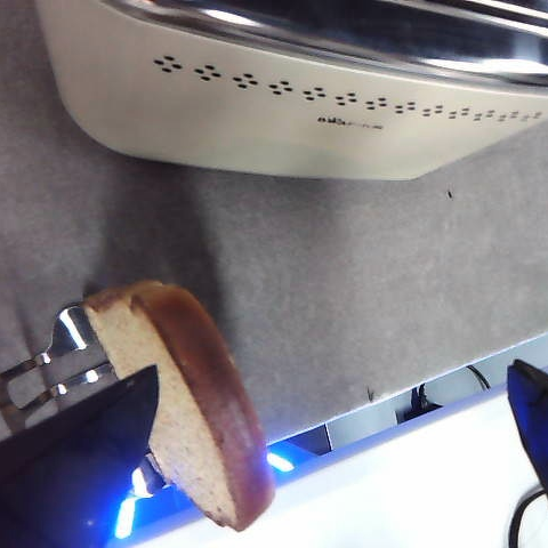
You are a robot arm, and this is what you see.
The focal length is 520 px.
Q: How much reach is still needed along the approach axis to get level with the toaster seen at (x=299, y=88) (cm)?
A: The remaining forward travel before the fingers are even with the toaster seen at (x=299, y=88) is 9.3 cm.
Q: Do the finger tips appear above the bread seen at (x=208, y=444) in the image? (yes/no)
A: Yes.
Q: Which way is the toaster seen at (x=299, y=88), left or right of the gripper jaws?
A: Horizontally, the toaster seen at (x=299, y=88) is offset from the gripper to the left.
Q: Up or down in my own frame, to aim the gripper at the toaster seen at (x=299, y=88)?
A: For pointing at the toaster seen at (x=299, y=88), the required vertical shift in the gripper's own frame is up.
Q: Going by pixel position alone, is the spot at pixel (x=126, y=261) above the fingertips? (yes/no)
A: Yes.
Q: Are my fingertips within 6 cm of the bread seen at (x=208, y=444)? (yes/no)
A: Yes.
